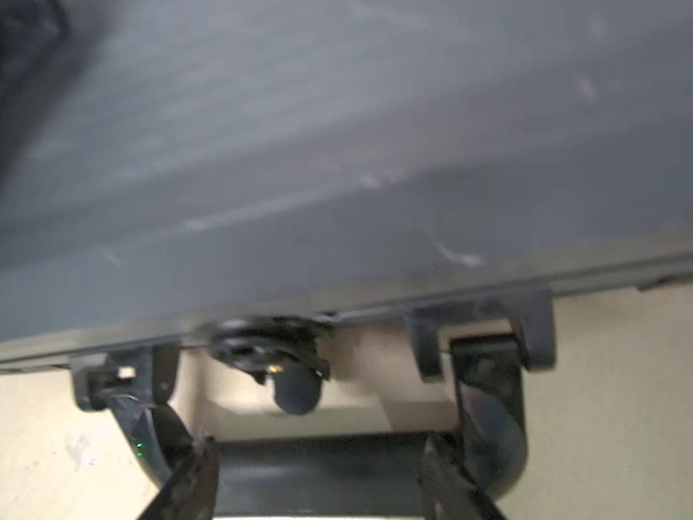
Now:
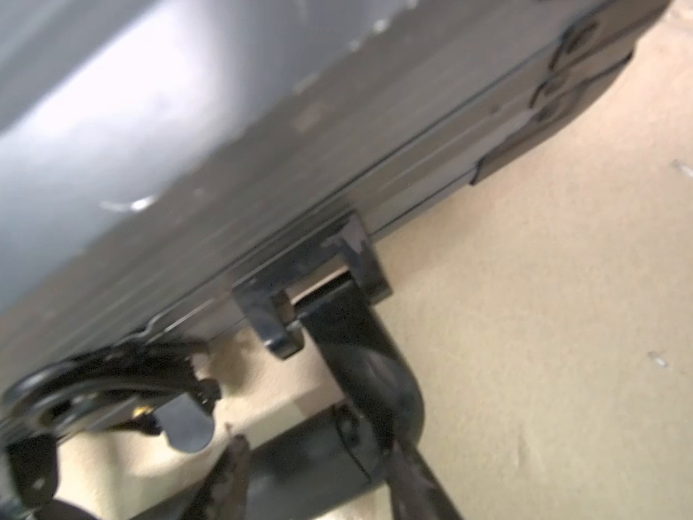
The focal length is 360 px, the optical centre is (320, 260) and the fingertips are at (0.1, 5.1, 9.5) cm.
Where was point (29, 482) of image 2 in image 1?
[158, 382]
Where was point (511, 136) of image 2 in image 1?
out of view
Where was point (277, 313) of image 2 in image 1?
[435, 348]
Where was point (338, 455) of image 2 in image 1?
[410, 477]
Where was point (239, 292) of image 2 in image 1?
[417, 313]
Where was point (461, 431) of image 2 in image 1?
[537, 501]
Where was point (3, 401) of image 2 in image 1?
[201, 327]
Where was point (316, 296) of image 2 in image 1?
[476, 342]
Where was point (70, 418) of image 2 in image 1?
[245, 360]
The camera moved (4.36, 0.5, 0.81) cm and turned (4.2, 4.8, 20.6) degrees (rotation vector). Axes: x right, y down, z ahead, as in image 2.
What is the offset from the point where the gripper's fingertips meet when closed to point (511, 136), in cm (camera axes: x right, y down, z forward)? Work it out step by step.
In image 1: out of view, so can't triangulate
Estimated depth ≈ 9.2 cm
Right of the camera ≈ 4.9 cm
Down from the camera ≈ -3.0 cm
Offset = (right, down, depth) - fingertips = (4.9, -3.0, 9.2) - (0.1, 5.1, 9.5) = (4.8, -8.1, -0.3) cm
Is that point where the fingertips would close? no
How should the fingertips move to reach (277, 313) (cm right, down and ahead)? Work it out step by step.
In image 1: (435, 348)
Lens distortion: small
With the camera's turn undone = (435, 348) rotated by (-4.2, -4.8, -20.6) degrees = (432, 332)
Disparity in x = 432 - 277 = 155 px
Pixels from centre = 432 - 320 = 112 px
Depth = (focal length * move right - pixels from centre * move ahead) / disparity = (360 * 4.36 - 112 * 0.81) / 155 = (1569.6 - 90.72) / 155 = 1478.88 / 155 = 9.5 cm
Right of the camera = (x - centre x) * depth / focal length = (277 - 320) * 9.5 / 360 = -1.1 cm
Down from the camera = (y - centre y) * depth / focal length = (313 - 260) * 9.5 / 360 = 1.4 cm
Offset = (right, down, depth) - fingertips = (-1.1, 1.4, 9.5) - (0.1, 5.1, 9.5) = (-1.2, -3.7, 0.0) cm
Is that point where the fingertips would close? no
